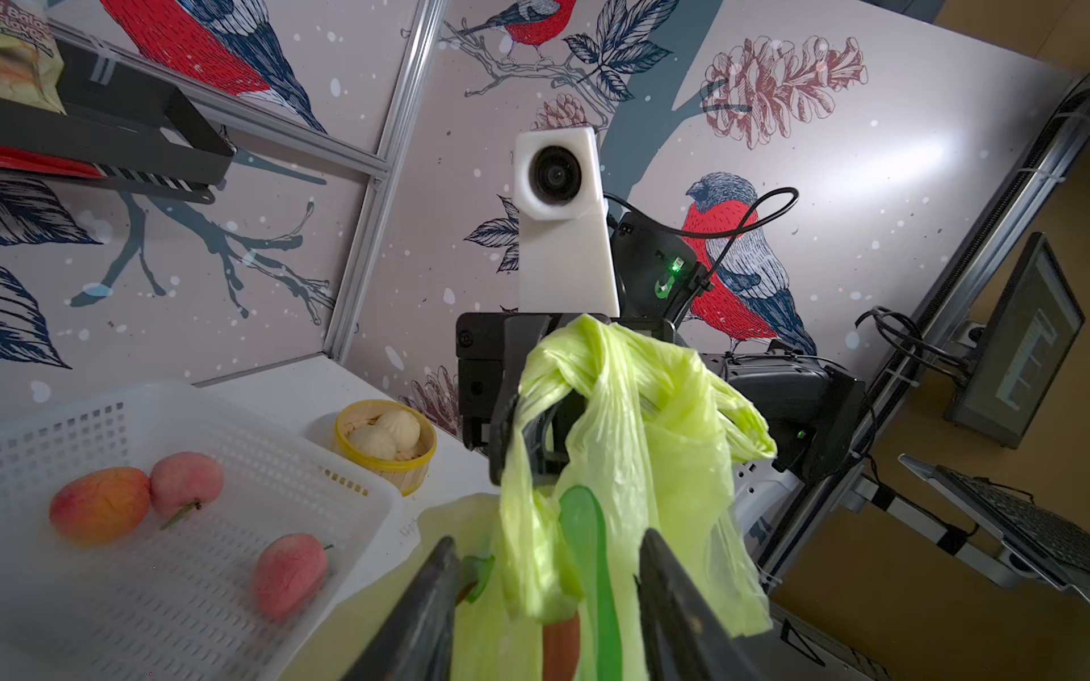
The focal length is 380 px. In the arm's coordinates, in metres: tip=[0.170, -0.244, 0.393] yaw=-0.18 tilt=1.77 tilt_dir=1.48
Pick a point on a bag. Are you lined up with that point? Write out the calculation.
Bag: at (636, 448)
Where the gripper would land if lowered vertically: (543, 549)
Error right in the picture ≈ 0.020 m
Error up in the picture ≈ 0.020 m
Picture right, in the arm's axes = (cos(yaw), sin(yaw)) = (cos(-0.18), sin(-0.18)) = (0.984, -0.179)
Picture up, in the arm's axes = (-sin(yaw), cos(yaw)) = (0.179, 0.984)
Move = error right × picture right + error up × picture up = 0.020 × (0.984, -0.179) + 0.020 × (0.179, 0.984) = (0.023, 0.016) m
Goal = tip + move = (0.170, -0.244) + (0.023, 0.016) = (0.193, -0.228) m
Distance to move = √(0.023² + 0.016²) = 0.028 m
Lined up (within 0.02 m)? 0.028 ≥ 0.02, so no
